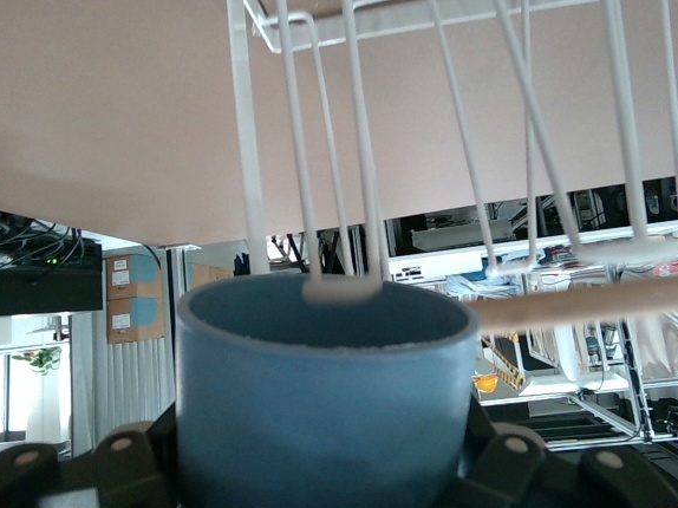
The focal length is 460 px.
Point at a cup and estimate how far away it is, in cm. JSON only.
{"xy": [326, 405], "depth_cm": 8.2}
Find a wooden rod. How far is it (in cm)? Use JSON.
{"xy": [615, 301], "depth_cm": 15.4}
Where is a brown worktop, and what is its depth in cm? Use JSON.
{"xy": [109, 98], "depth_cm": 31.6}
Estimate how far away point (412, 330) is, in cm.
13.6
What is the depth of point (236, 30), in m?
0.197
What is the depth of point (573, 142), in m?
0.538
